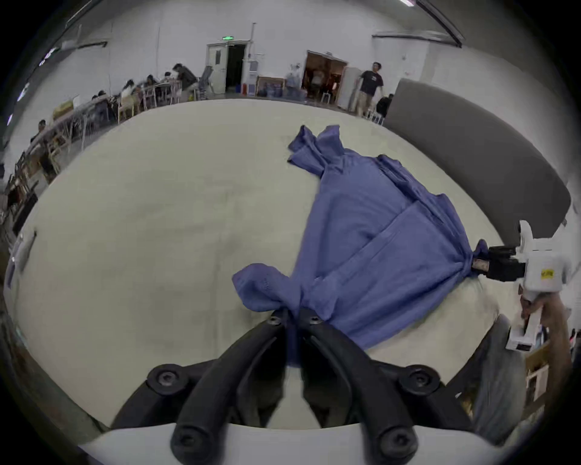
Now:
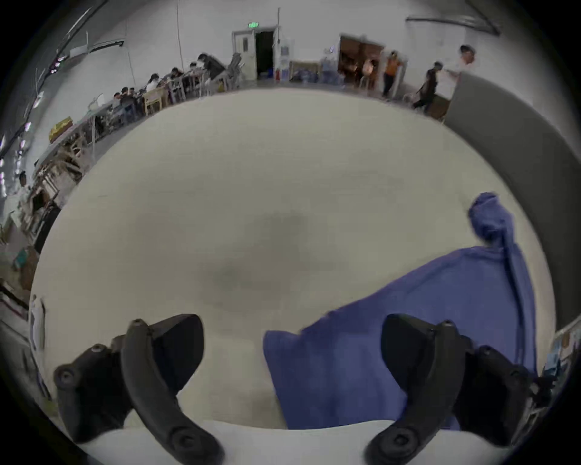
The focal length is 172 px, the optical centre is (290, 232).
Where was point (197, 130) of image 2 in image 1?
[185, 120]
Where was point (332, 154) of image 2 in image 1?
[272, 130]
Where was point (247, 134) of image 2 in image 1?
[221, 122]
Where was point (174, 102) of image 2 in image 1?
[146, 109]
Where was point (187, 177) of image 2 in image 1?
[185, 137]
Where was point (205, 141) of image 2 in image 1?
[193, 124]
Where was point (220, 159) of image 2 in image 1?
[205, 130]
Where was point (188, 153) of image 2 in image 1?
[182, 129]
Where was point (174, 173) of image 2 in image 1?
[175, 136]
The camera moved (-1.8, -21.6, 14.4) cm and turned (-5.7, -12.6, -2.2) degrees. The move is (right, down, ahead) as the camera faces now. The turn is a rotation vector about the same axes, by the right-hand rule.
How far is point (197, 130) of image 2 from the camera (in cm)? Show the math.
In image 1: (185, 120)
Lens distortion: too large to triangulate
Depth ~ 38.2 cm
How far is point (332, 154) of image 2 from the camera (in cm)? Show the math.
In image 1: (272, 130)
Lens distortion: too large to triangulate
Depth ~ 28.8 cm
